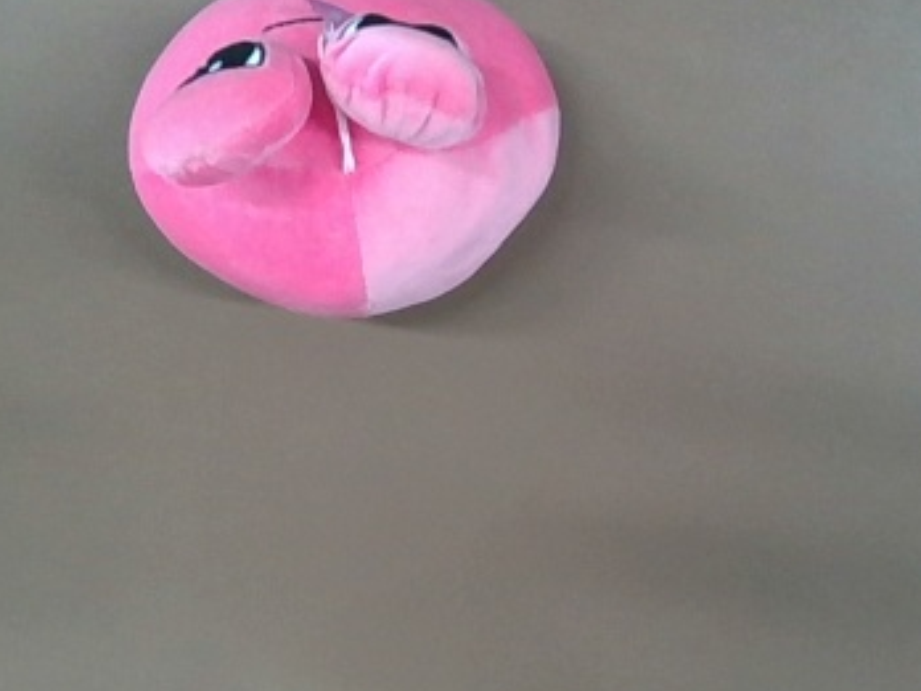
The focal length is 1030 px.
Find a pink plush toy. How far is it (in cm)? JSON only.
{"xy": [342, 133], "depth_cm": 36.3}
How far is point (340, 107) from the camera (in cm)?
34.6
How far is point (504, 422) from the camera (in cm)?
56.2
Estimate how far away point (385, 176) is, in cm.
37.8
